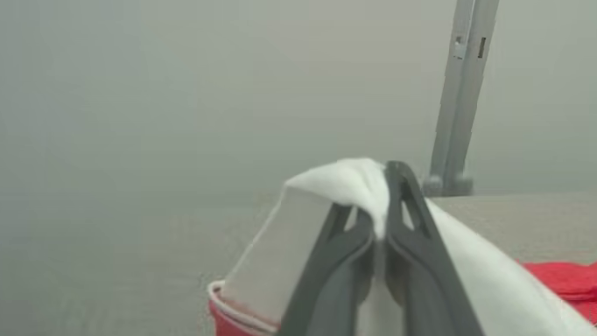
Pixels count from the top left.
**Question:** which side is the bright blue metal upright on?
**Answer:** Right side, but it's silver-grey, not blue.

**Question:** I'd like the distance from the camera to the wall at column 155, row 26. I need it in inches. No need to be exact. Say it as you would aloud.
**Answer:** Twenty-five inches

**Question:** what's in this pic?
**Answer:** A dark two-finger gripper is pinching a white cloth above a grey surface, with a red item with a pale rim below, some red material at the right, and a pale wall with a metal upright behind.

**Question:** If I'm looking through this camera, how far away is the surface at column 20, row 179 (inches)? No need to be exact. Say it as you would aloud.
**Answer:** Twenty-eight inches

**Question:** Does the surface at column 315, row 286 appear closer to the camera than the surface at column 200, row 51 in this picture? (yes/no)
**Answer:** Yes

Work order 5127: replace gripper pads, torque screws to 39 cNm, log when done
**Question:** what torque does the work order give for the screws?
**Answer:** The work order says 39 cNm.

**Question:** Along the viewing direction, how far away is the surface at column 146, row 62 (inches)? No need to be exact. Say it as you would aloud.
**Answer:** Twenty-six inches

